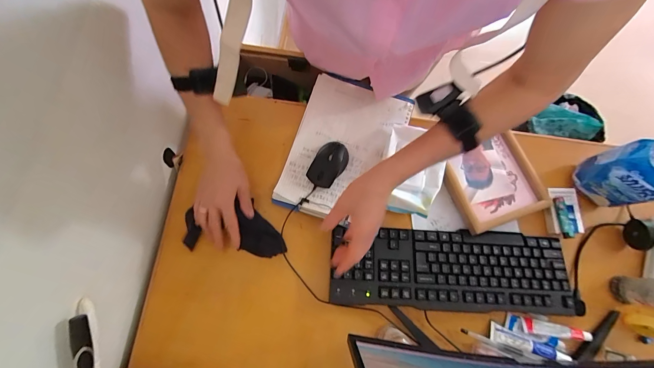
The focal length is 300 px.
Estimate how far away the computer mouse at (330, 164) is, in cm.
59.7
